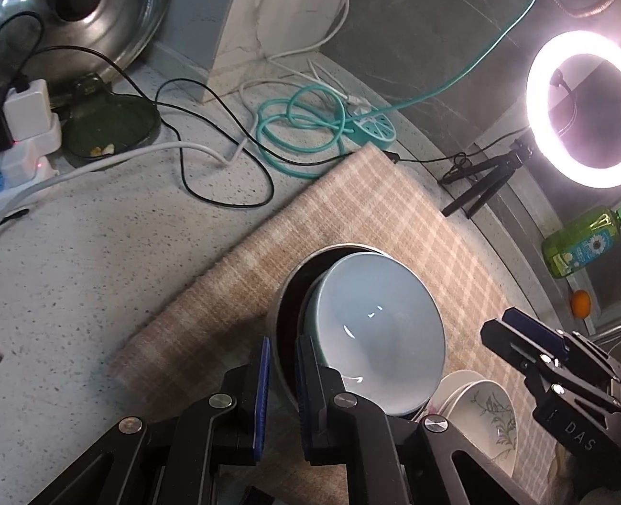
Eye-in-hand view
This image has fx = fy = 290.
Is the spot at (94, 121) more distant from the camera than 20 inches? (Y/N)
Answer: N.
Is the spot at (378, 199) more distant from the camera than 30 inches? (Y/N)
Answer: N.
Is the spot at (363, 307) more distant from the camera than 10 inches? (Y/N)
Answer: N.
